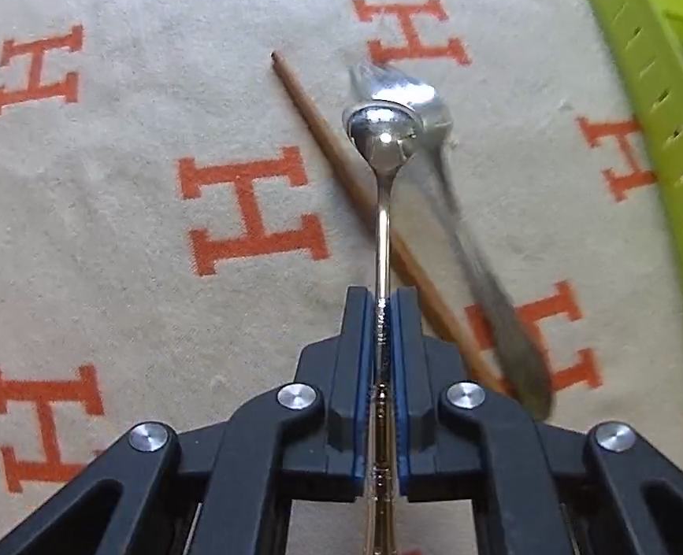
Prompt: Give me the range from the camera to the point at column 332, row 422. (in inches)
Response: The camera is 3.3 in from the point at column 332, row 422.

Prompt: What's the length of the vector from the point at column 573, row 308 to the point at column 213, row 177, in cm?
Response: It comes to 14.3 cm.

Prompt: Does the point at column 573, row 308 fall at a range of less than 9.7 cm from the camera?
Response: no

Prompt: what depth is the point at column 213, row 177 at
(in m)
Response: 0.168 m or so.

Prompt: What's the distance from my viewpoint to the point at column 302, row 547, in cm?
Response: I'd say 14.0 cm.

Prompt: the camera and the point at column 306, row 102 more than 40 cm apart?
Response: no

